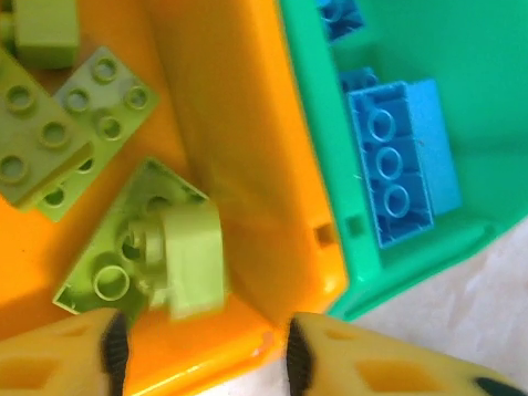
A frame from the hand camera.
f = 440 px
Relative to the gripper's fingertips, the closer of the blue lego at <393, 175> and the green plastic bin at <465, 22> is the blue lego.
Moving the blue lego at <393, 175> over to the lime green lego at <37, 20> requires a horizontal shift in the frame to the left.
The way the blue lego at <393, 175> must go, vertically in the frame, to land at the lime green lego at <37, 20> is up.
